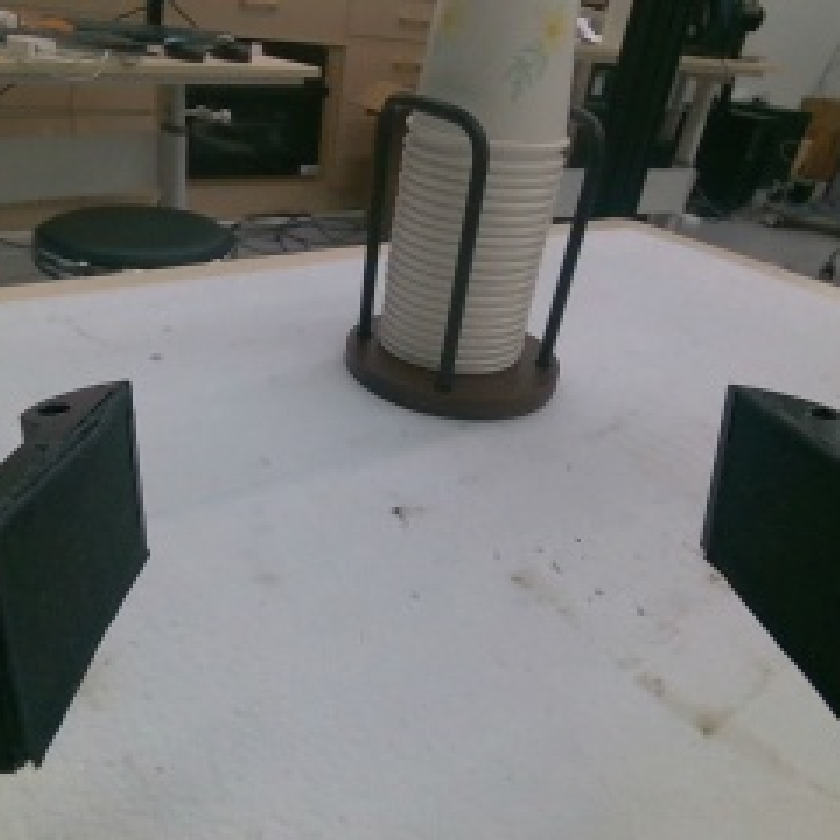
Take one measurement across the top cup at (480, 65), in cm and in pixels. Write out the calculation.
True span ≈ 6.0 cm
Opposite edges: (424, 60), (570, 74)
Span in pixels = sqrt((570 - 424)^2 + (74 - 60)^2) = 147 px
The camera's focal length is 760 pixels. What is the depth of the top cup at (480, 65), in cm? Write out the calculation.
Distance from the camera = focal length * true span / span in pixels = 760 * 6.0 / 147 = 31.0 cm
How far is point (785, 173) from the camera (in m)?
3.507
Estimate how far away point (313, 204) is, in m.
2.924
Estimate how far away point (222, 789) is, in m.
0.177
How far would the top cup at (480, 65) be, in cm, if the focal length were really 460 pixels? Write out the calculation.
Distance from the camera = focal length * true span / span in pixels = 460 * 6.0 / 147 = 18.8 cm
